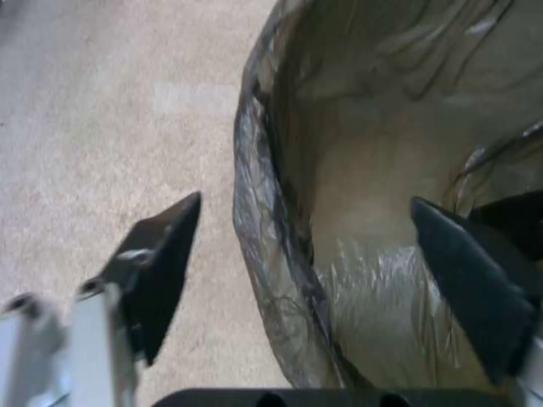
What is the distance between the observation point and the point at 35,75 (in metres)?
0.467

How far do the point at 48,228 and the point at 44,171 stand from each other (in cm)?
7.4

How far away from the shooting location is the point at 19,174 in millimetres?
397

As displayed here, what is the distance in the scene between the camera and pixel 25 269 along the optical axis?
34.7 centimetres

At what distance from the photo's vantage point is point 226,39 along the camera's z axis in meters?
0.484

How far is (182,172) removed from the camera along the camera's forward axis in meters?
0.395

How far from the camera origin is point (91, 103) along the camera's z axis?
442 mm

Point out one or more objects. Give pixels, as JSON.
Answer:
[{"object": "trash can", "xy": [367, 141]}]

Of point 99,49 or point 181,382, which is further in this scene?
point 99,49

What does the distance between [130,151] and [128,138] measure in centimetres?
2.0

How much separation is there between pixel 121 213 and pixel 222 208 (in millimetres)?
136

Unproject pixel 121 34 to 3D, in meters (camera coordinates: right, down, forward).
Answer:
(-0.271, -0.235, 0.496)

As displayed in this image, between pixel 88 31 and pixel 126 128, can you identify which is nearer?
pixel 126 128

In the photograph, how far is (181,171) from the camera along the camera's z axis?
396 mm

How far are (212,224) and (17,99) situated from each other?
0.378 metres

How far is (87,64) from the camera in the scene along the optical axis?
1.550ft

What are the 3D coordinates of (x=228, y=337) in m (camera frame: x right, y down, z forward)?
(-0.050, 0.112, 0.318)

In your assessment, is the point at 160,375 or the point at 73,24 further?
the point at 73,24
